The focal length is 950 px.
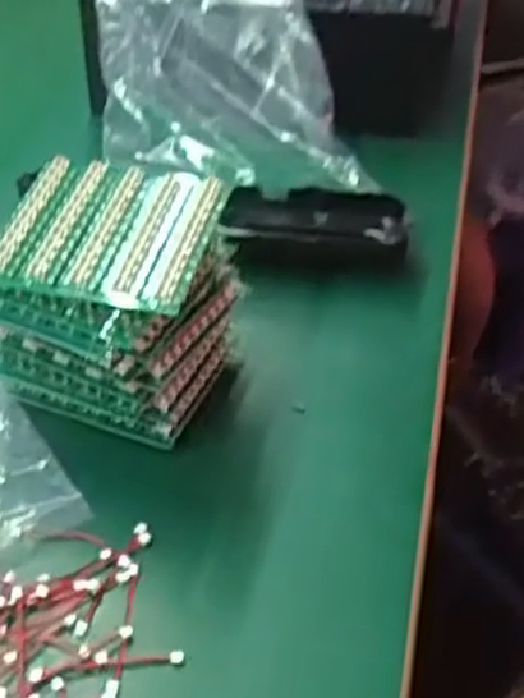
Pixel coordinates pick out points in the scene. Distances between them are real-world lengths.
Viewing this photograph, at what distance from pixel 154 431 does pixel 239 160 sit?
0.223 metres

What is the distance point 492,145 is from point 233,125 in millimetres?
573

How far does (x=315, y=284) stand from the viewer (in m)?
0.536

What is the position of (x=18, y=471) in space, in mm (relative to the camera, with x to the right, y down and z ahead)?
(-111, 56, 428)

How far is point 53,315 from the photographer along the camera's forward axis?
0.390 metres

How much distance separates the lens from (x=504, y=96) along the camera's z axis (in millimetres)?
1132

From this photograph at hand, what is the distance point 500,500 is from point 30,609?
1.939ft

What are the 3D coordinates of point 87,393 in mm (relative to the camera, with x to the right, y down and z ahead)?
(-78, 20, 423)

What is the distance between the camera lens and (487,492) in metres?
0.879

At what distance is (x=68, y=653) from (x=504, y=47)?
1312mm

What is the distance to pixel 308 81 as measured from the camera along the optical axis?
0.610 meters

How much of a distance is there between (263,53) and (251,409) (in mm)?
261

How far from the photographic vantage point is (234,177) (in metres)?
0.595

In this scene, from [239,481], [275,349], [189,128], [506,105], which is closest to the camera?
[239,481]

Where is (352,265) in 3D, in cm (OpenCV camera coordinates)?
(5.0, -4.6, 54.0)

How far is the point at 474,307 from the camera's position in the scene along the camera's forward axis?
3.869 ft

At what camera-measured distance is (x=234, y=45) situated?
614mm

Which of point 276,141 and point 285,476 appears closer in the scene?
point 285,476

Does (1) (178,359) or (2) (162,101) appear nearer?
(1) (178,359)

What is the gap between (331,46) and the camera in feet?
2.486

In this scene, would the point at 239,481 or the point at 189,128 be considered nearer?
the point at 239,481

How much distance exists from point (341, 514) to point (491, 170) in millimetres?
737

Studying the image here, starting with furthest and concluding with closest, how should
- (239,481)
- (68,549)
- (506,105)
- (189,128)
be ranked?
1. (506,105)
2. (189,128)
3. (239,481)
4. (68,549)
